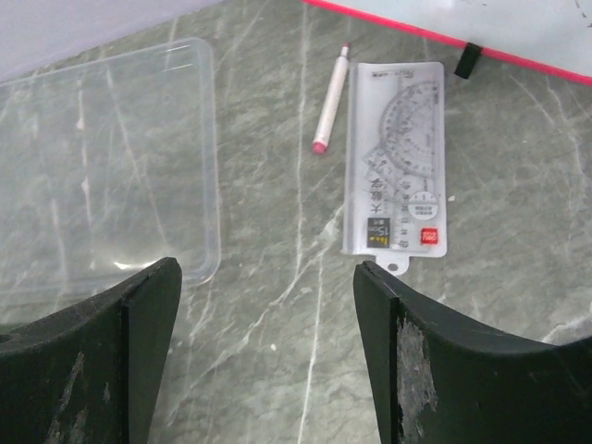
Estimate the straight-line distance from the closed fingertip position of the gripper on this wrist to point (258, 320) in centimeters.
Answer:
20.5

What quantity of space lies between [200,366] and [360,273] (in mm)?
253

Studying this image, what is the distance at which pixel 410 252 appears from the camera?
32.7 cm

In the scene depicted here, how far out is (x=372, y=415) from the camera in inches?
12.18

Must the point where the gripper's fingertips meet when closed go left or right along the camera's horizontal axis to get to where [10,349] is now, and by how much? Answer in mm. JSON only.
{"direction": "left", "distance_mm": 39}

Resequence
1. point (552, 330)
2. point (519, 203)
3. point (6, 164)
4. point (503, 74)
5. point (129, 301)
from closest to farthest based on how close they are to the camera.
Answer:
1. point (129, 301)
2. point (552, 330)
3. point (519, 203)
4. point (503, 74)
5. point (6, 164)

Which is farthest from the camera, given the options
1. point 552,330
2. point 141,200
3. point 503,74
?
point 141,200

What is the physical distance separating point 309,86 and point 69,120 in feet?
0.866

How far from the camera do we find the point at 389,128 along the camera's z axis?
0.353 m

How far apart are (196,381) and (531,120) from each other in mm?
356

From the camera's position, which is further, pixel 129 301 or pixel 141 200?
pixel 141 200

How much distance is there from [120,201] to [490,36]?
0.357m

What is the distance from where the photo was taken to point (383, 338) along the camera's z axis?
0.107 m

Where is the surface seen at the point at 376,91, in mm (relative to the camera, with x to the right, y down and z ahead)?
(72, -118, 362)

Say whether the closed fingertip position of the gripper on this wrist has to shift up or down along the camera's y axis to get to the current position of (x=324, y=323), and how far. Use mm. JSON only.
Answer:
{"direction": "down", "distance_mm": 65}

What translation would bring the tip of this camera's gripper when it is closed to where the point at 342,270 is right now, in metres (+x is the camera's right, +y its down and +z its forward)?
(0.050, 0.023, 0.189)

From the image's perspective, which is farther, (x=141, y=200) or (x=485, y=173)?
(x=141, y=200)

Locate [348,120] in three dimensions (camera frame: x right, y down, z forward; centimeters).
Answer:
(4.7, -9.1, 36.3)

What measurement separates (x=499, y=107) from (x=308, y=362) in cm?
26.6

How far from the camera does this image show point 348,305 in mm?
331

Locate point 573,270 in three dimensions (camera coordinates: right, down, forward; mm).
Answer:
(208, 36, 306)

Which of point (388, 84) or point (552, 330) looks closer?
point (552, 330)

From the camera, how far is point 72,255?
38.9 cm

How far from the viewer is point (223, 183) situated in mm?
376

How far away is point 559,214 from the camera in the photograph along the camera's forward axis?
0.317 m

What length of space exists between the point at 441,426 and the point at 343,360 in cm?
26.2

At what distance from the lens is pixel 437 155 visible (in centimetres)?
34.0
